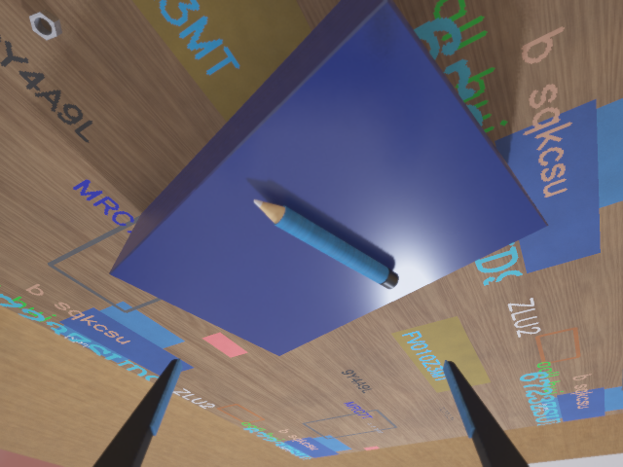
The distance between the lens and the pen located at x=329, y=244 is 16.7 cm.
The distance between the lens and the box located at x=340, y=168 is 14.9 cm.
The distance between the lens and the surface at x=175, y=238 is 17.8 cm.
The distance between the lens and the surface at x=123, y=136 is 19.7 cm.
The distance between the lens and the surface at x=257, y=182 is 15.4 cm.
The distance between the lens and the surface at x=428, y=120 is 13.3 cm.
